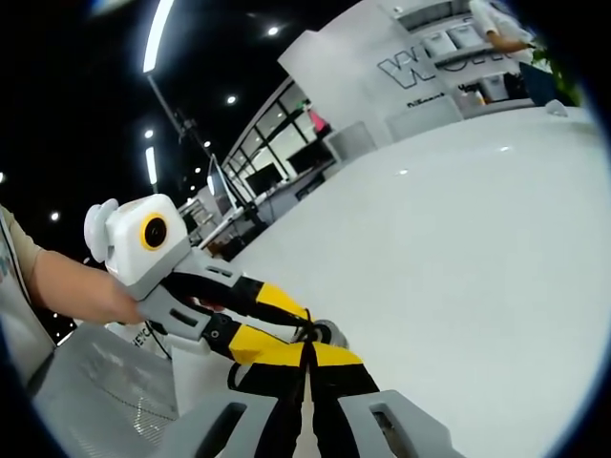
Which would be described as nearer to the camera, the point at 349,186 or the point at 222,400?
the point at 222,400

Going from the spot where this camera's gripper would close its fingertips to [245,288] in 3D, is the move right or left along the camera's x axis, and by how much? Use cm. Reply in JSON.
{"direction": "left", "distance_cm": 5.4}

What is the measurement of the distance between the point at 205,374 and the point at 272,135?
13.178ft

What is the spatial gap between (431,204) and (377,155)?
700mm

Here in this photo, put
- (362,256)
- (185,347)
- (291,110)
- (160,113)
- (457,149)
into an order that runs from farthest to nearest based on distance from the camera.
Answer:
1. (291,110)
2. (160,113)
3. (457,149)
4. (362,256)
5. (185,347)

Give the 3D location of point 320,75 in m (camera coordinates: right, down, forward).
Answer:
(0.147, -2.003, 1.818)

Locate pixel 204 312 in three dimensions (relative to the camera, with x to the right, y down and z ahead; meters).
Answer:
(-0.076, 0.052, 0.128)

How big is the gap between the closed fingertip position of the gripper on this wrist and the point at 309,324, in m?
0.019

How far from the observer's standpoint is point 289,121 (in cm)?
312.4

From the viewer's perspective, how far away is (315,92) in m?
1.992

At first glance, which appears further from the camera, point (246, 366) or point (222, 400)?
point (246, 366)

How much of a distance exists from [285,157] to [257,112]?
1.099 meters

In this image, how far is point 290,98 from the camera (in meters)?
2.812

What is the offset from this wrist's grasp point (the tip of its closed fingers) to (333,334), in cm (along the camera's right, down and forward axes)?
(1.4, 0.5, 0.8)

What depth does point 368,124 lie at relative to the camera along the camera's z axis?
2.021 metres

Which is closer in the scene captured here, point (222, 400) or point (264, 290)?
point (222, 400)

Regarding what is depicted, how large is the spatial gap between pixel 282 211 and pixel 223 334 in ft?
7.287

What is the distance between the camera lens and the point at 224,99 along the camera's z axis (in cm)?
248.9

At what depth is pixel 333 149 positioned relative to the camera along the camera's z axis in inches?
65.72

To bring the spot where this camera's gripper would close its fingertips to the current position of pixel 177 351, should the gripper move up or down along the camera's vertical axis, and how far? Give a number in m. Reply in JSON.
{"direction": "down", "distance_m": 0.141}

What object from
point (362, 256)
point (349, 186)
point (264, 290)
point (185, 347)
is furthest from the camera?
point (349, 186)

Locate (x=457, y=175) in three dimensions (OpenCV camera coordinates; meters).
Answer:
(0.251, -0.112, 0.256)

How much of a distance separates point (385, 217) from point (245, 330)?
247mm

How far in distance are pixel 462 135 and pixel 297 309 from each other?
68.2 cm

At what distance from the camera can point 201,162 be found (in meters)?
3.814

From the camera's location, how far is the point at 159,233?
0.120 meters

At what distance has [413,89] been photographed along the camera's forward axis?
1.546 metres
